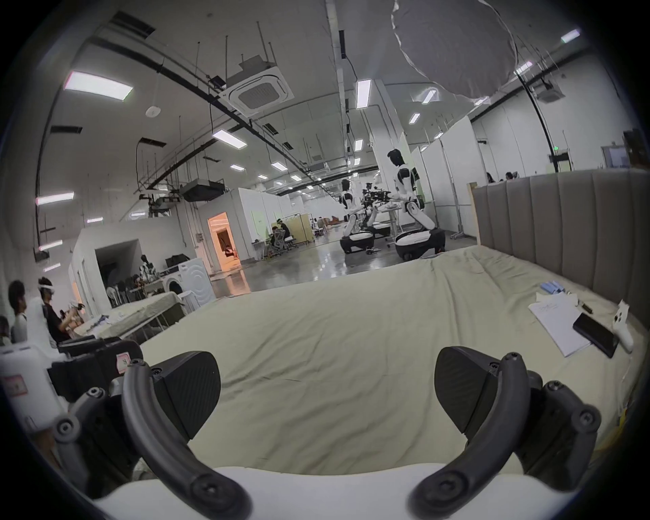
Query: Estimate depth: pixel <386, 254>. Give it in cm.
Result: About 332.8 cm.
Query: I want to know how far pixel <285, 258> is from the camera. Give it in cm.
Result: About 629.7 cm.
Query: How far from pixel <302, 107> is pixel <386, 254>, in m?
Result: About 6.272 m.
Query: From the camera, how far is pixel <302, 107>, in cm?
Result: About 561.9 cm.
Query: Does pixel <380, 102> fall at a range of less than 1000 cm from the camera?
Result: Yes.
